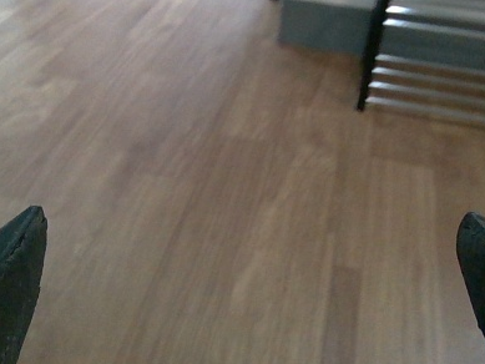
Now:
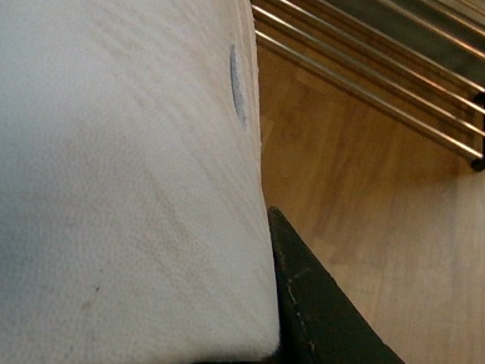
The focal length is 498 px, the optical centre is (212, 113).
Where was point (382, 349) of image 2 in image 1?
on the gripper
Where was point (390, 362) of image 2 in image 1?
on the gripper
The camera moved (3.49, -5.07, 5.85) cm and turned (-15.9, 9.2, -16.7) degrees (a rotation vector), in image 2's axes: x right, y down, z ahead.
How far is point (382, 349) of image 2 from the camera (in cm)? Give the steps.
Same point in image 1: it moves with the camera, so can't triangulate
Estimated depth ≈ 6.4 cm
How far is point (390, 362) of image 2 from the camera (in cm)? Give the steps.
Same point in image 1: it moves with the camera, so can't triangulate
Estimated depth ≈ 6.2 cm
